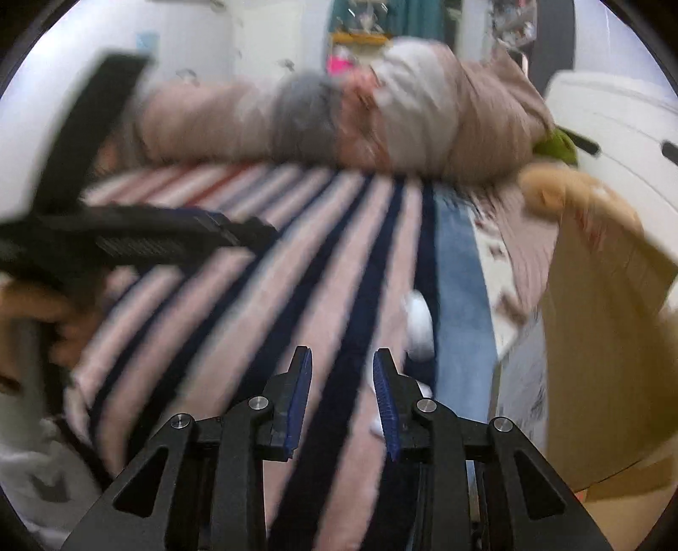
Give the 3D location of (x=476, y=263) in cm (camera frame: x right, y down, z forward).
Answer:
(19.4, -3.6, 32.8)

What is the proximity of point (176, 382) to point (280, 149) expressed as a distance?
0.548 metres

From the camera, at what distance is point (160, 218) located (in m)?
0.088

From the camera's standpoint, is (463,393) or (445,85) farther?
(445,85)

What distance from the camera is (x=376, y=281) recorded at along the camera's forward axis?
291 millimetres

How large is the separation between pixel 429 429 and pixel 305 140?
1.960 ft

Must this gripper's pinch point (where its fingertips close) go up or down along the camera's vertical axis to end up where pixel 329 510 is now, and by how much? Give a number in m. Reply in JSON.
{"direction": "down", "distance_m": 0.110}

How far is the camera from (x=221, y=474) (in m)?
0.043

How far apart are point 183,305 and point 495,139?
0.620 metres

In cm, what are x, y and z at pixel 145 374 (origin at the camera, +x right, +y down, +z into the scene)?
(-17.3, 7.7, 17.9)

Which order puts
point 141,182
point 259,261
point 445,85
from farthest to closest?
point 141,182 → point 445,85 → point 259,261

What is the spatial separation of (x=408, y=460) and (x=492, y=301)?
27.2 centimetres

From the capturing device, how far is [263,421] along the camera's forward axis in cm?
6.9

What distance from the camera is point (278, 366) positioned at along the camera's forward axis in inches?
8.12

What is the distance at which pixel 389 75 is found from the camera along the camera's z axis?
39.1 cm

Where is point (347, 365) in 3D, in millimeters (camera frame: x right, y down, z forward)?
(8, 64, 214)

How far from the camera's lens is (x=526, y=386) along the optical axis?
0.126 meters

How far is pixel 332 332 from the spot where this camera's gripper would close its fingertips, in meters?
0.108

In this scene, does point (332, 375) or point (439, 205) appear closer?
point (332, 375)

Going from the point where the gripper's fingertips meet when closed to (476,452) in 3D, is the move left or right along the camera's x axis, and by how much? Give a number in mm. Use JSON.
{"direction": "right", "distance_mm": 41}

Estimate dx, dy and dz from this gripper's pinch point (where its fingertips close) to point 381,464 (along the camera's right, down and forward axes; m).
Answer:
(0.029, 0.088, 0.024)

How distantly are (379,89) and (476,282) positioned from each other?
0.431 meters

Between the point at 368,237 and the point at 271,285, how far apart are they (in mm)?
156

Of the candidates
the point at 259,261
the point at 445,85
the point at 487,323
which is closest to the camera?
the point at 487,323

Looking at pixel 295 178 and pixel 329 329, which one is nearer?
pixel 329 329

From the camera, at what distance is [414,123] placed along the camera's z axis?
0.429 metres

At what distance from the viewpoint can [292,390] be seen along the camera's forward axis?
82 mm
